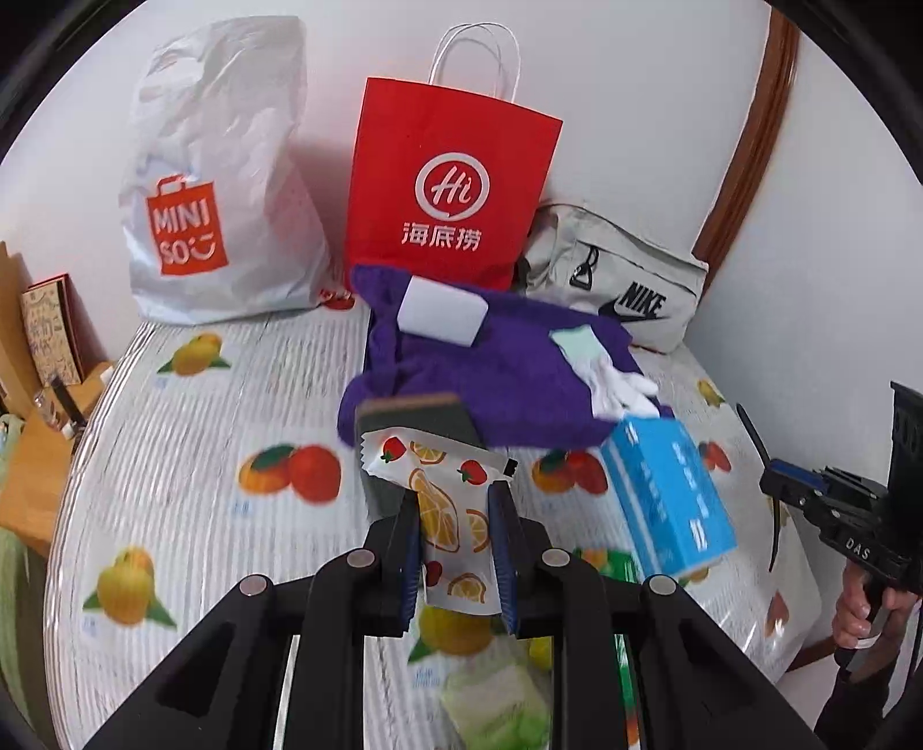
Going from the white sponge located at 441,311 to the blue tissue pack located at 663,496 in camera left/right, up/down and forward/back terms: 18.8 cm to the right, 16.9 cm down and 9.5 cm back.
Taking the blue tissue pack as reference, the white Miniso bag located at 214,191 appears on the left side in the photo.
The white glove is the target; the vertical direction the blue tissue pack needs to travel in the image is up.
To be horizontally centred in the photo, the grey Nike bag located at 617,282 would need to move left.
